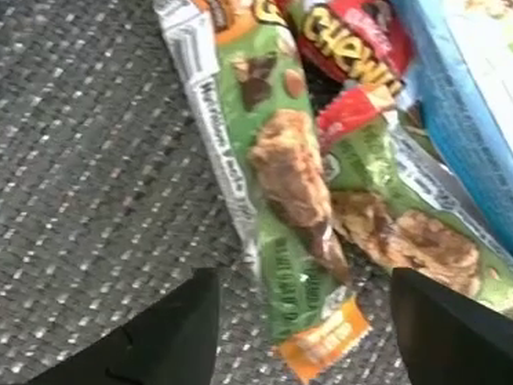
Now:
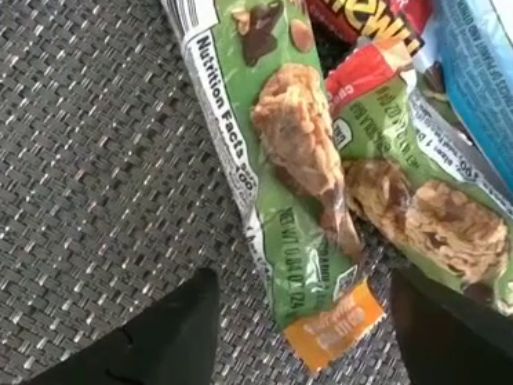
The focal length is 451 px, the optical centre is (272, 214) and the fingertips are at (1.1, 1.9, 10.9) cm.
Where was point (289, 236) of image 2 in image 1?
[283, 263]
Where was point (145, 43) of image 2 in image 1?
[153, 82]
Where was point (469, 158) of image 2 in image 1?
[447, 186]
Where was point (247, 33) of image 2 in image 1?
[246, 81]
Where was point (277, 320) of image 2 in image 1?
[273, 337]
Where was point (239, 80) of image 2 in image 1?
[238, 123]
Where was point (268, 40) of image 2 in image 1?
[264, 88]
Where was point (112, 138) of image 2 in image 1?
[124, 170]
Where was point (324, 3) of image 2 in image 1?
[315, 47]
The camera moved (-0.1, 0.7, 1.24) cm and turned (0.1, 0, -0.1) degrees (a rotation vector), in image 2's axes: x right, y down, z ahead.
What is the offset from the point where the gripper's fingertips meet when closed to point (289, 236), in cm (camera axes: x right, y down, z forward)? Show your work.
Match in image 1: (283, 263)
Lens distortion: small
Without the rotation = (283, 263) rotated by (-0.1, 0, 0.1) degrees = (283, 264)
Shift in y = 264 − 236 = 28 px
Pixels from centre = 264 − 214 = 50 px
Depth = (focal length × move down − pixels from centre × move ahead) ÷ shift = (451 × 0.7 − 50 × 1.24) ÷ 28 = (315.7 − 62) ÷ 28 = 253.7 ÷ 28 = 9.1 cm
Right of the camera = (x − centre x) × depth ÷ focal length = (289 − 272) × 9.1 ÷ 451 = 0.3 cm
Down from the camera = (y − centre y) × depth ÷ focal length = (236 − 214) × 9.1 ÷ 451 = 0.4 cm
Offset = (right, down, depth) − fingertips = (0.3, 0.4, 9.1) − (1.1, 1.9, 10.9) = (-0.8, -1.5, -1.8) cm
Would the fingertips close on that exact spot? no
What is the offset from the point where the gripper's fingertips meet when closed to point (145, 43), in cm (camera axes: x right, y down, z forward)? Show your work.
Match in image 1: (153, 82)
Lens distortion: small
Without the rotation = (153, 82) rotated by (-0.1, 0, 0.1) degrees = (153, 83)
Shift in y = 83 − 43 = 40 px
Pixels from centre = 83 − 214 = -131 px
Depth = (focal length × move down − pixels from centre × move ahead) ÷ shift = (451 × 0.7 − (-131) × 1.24) ÷ 40 = (315.7 − (-162.44)) ÷ 40 = 478.14 ÷ 40 = 12.0 cm
Right of the camera = (x − centre x) × depth ÷ focal length = (145 − 272) × 12.0 ÷ 451 = -3.4 cm
Down from the camera = (y − centre y) × depth ÷ focal length = (43 − 214) × 12.0 ÷ 451 = -4.5 cm
Offset = (right, down, depth) − fingertips = (-3.4, -4.5, 12.0) − (1.1, 1.9, 10.9) = (-4.5, -6.4, 1.1) cm
Would the fingertips close on that exact spot? no
